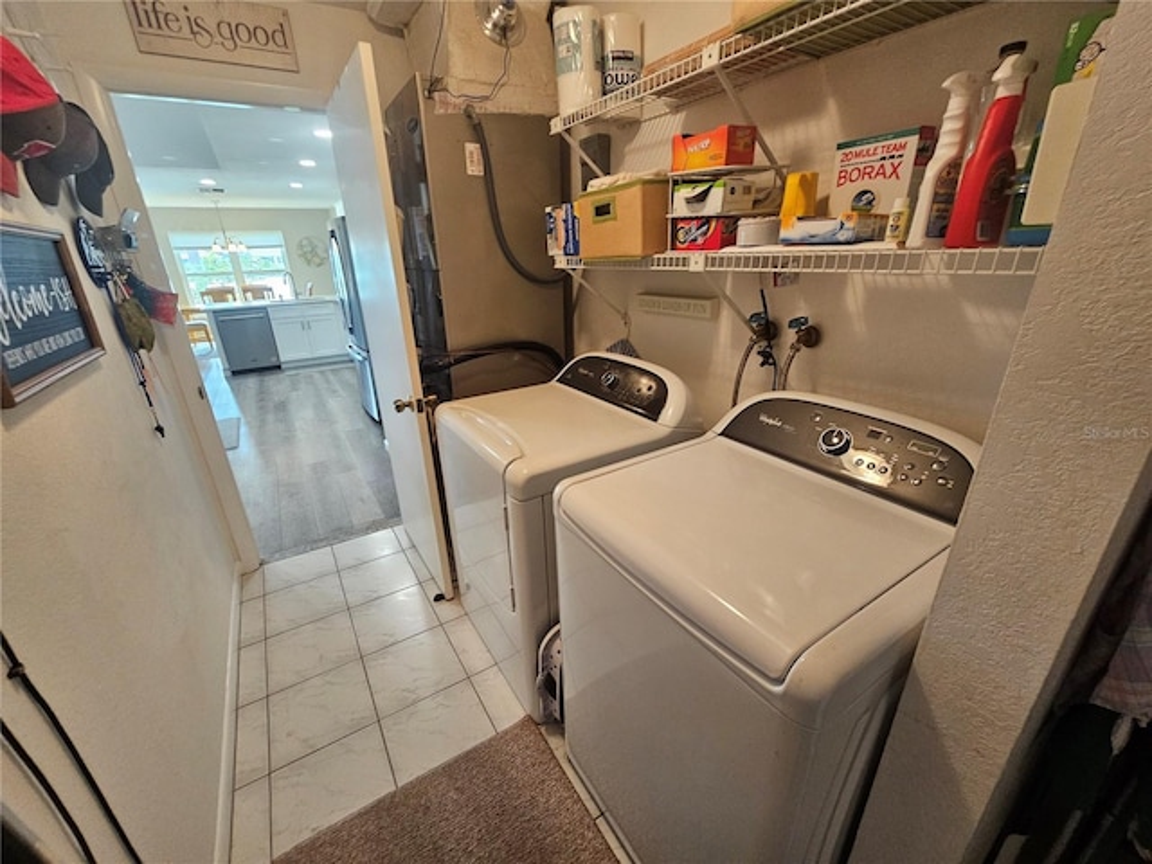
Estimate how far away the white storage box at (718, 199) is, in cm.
111.4
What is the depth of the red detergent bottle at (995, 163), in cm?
71.3
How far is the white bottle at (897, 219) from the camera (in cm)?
81.2
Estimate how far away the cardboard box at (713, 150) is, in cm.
110.4
